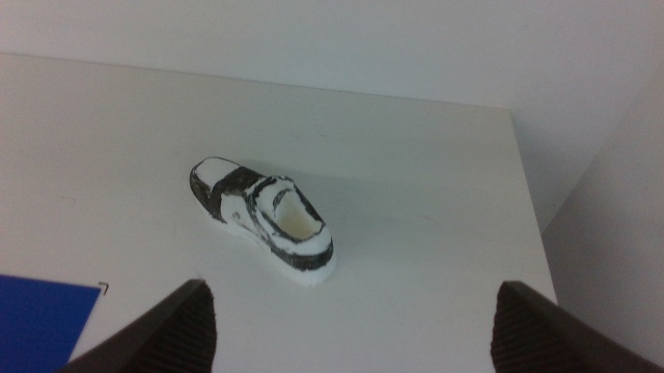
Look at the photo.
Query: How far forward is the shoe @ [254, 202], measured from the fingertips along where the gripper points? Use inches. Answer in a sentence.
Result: To be level with the shoe @ [254, 202], the gripper must still advance 10.1 inches.
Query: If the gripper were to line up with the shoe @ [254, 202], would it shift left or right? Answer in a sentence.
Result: Relative to the end effector, the shoe @ [254, 202] falls on the left.
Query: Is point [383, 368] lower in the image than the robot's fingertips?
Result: Yes.
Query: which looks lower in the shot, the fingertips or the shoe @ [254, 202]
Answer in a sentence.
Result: The fingertips are lower in the shot.
